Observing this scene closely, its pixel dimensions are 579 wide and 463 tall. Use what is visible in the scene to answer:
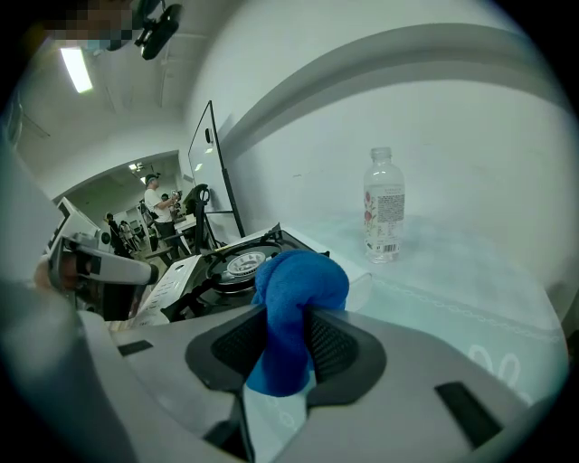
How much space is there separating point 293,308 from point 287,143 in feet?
3.149

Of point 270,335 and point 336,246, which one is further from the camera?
point 336,246

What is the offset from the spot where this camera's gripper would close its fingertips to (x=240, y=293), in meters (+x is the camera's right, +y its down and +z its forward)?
(-0.054, 0.018, 0.049)

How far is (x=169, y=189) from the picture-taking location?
10.125ft

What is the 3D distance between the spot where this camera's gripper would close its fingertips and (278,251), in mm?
131

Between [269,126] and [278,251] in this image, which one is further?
[269,126]

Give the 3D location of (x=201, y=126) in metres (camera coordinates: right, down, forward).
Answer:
(-0.786, -0.984, 0.890)

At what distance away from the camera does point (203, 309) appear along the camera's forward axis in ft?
0.423

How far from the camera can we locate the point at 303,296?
9.7 centimetres

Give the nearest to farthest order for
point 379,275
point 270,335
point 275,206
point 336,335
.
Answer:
1. point 336,335
2. point 270,335
3. point 379,275
4. point 275,206

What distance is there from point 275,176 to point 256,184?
27.9cm

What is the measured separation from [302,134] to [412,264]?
825 millimetres

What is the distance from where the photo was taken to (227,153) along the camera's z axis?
4.331 feet

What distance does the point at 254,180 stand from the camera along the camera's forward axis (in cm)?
117.7

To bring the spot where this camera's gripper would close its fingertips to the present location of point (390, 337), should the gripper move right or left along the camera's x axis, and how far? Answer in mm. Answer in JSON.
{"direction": "right", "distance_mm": 54}

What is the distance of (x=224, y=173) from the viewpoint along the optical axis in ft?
2.864

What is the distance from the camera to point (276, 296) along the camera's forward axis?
0.098 meters

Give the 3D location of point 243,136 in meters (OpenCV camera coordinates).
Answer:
(-0.410, -0.902, 1.030)

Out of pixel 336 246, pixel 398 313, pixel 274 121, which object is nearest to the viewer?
pixel 398 313

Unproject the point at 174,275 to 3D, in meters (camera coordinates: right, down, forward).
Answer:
(-0.228, 0.078, 0.217)

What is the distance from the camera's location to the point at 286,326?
9.1 cm

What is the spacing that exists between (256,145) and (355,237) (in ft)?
3.466

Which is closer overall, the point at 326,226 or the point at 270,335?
the point at 270,335

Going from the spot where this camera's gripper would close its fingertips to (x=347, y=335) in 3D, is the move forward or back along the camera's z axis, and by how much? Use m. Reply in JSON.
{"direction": "back", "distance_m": 0.049}

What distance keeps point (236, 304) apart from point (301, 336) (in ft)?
0.275

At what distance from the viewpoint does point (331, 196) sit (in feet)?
2.421

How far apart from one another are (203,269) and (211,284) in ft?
0.296
